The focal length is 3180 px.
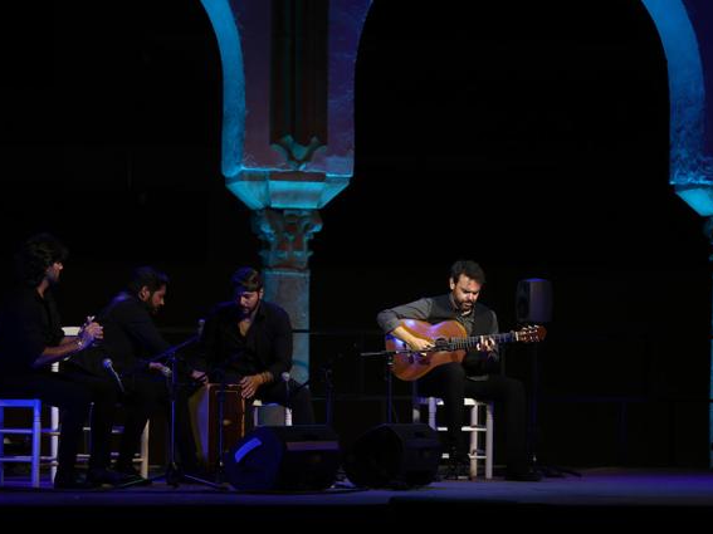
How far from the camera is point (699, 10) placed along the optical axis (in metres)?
18.7

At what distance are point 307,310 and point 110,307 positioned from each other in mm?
2733

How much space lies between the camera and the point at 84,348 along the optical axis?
14846 millimetres

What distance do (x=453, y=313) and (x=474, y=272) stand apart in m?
0.29

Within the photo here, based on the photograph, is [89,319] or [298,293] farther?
[298,293]

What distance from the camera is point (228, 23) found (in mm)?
18062

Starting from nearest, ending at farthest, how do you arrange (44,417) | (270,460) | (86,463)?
1. (270,460)
2. (86,463)
3. (44,417)

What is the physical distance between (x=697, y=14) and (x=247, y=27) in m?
2.74

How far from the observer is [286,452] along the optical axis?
14.2 metres

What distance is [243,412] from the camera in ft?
50.5

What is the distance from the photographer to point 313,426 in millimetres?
14739

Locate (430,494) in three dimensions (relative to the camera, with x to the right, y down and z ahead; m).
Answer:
(0.33, 1.00, 14.05)

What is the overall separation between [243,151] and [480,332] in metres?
1.97

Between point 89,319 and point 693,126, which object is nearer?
point 89,319

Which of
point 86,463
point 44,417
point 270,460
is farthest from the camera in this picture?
point 44,417

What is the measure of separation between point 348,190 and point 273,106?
10399 mm

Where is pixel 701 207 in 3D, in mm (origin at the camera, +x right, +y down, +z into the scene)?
(2064, -354, 19071)

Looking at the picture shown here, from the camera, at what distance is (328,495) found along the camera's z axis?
1370 centimetres

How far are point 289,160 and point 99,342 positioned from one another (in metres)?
2.65

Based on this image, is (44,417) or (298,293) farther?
(44,417)

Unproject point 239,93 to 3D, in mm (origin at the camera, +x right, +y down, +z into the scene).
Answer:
(-661, -980, 17986)

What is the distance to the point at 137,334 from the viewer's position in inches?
617

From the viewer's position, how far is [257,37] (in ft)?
58.8
